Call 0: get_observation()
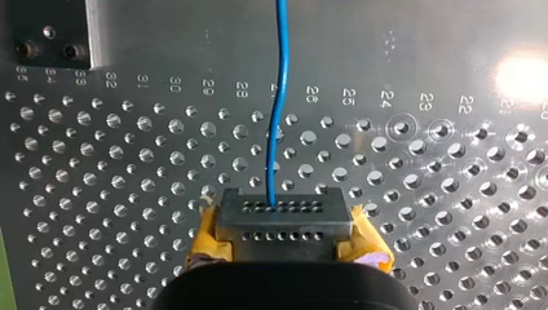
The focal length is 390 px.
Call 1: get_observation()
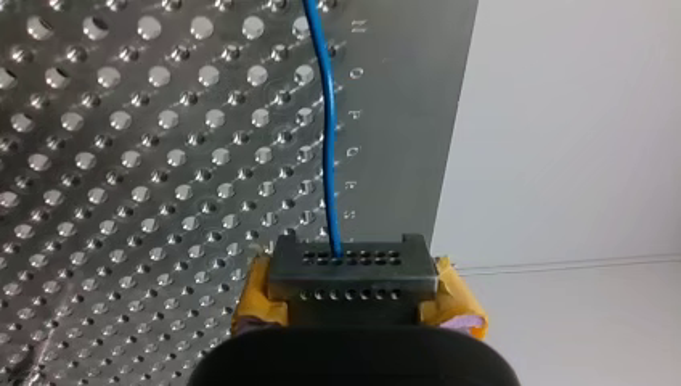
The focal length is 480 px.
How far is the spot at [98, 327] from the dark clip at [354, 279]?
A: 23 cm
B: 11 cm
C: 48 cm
A
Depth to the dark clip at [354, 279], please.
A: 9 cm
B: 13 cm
B
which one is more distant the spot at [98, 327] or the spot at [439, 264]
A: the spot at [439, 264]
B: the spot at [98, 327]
B
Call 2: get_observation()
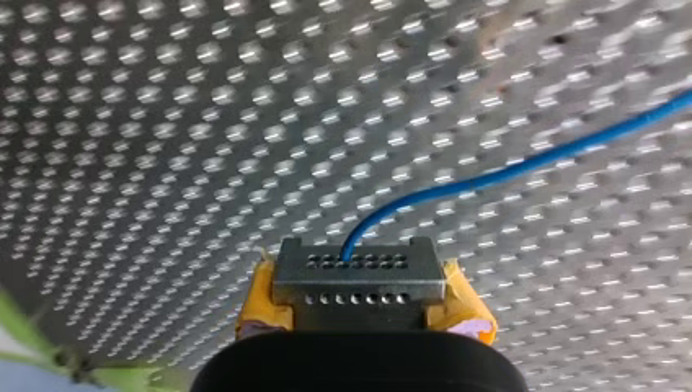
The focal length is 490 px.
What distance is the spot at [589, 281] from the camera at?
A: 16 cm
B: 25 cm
B
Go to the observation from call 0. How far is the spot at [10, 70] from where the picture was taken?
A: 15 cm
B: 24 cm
B
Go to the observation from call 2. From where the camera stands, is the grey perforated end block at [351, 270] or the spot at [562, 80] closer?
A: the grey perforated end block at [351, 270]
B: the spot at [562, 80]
A
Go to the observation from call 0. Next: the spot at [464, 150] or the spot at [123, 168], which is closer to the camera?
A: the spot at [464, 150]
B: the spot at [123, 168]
A
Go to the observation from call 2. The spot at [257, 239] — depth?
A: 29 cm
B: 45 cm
A
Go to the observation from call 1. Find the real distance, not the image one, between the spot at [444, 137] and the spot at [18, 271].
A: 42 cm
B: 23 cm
B
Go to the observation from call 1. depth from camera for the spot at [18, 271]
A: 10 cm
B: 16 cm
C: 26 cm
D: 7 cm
C
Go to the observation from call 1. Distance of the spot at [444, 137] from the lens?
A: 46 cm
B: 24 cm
B
